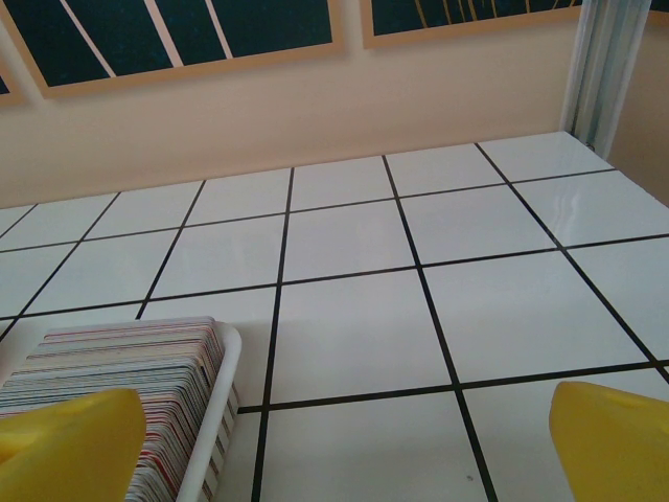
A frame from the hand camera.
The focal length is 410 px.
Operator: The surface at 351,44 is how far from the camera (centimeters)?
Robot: About 42 cm
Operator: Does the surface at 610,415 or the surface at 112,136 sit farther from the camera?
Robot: The surface at 112,136
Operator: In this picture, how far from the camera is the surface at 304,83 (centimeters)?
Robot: About 44 cm
